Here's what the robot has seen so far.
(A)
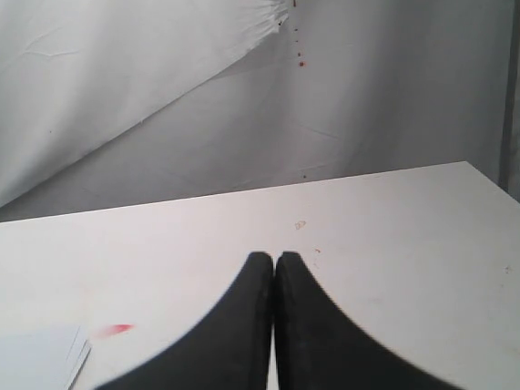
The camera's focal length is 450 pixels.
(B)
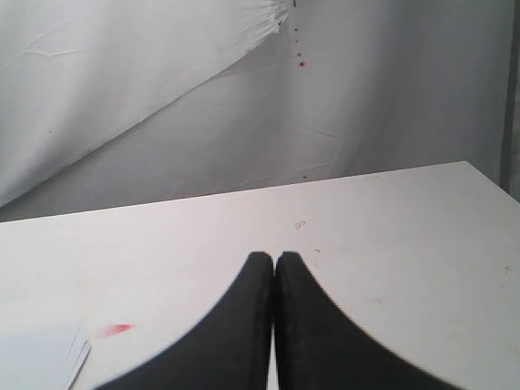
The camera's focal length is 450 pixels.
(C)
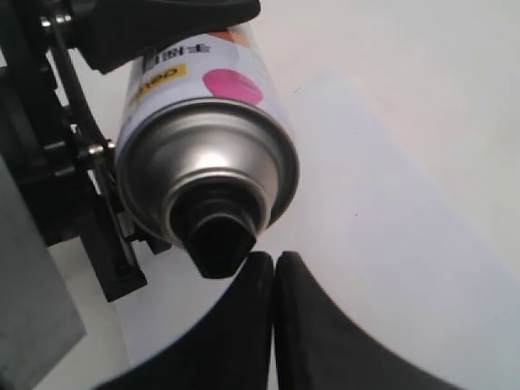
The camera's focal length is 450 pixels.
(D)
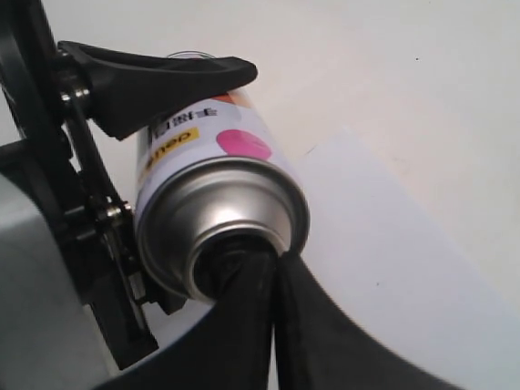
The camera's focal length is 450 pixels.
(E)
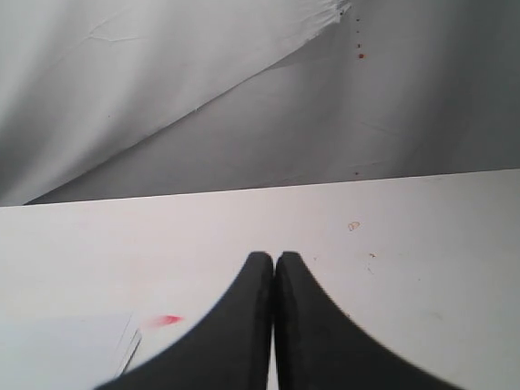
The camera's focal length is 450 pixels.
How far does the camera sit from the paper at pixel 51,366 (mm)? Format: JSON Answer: {"estimate_mm": 405}
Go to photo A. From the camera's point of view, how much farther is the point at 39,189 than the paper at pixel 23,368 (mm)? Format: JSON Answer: {"estimate_mm": 577}
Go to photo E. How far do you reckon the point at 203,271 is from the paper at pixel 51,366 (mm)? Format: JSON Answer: {"estimate_mm": 174}
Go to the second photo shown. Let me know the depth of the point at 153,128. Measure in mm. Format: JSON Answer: {"estimate_mm": 930}
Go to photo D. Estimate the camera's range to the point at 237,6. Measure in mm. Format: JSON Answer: {"estimate_mm": 493}
